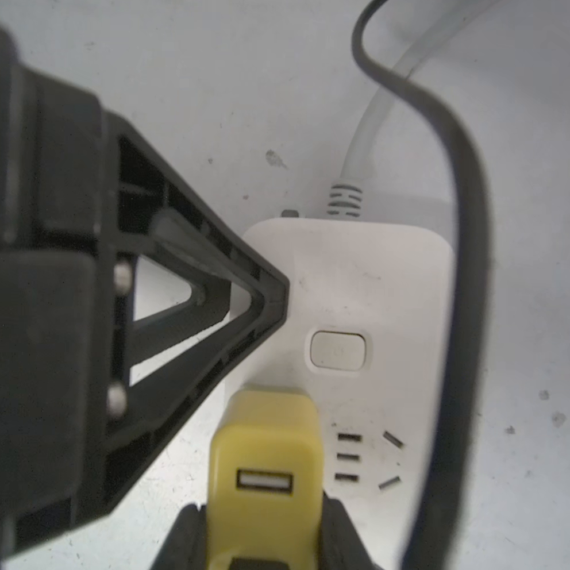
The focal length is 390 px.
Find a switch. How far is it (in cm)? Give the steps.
Location: (337, 349)
Edges: (310, 349), (365, 353)
Size in pixels = √((365 − 310)² + (353 − 349)²) = 55 px
True size ≈ 2.1 cm
Distance = focal length × true size / size in pixels = 390 × 2.1 / 55 = 14.9 cm
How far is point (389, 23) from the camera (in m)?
0.148
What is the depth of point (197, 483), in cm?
16.0
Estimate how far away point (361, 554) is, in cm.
7.0
